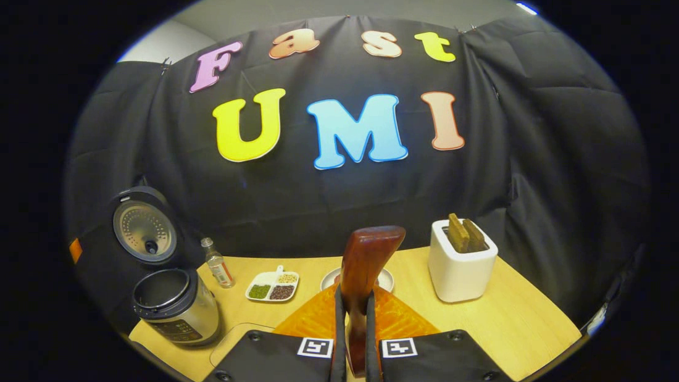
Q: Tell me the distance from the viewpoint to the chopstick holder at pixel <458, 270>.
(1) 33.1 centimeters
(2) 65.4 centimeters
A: (1)
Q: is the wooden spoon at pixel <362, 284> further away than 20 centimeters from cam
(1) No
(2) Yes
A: (1)
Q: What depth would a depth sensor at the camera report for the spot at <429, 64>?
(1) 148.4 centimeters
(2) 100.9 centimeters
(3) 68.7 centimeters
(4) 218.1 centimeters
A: (3)
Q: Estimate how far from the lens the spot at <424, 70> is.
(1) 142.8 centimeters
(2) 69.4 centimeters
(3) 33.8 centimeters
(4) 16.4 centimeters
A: (2)
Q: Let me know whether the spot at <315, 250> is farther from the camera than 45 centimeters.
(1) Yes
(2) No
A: (1)
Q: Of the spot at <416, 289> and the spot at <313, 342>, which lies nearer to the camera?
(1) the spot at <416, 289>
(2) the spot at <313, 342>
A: (2)
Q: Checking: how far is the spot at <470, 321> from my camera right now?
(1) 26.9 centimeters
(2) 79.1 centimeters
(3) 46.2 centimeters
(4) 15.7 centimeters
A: (1)
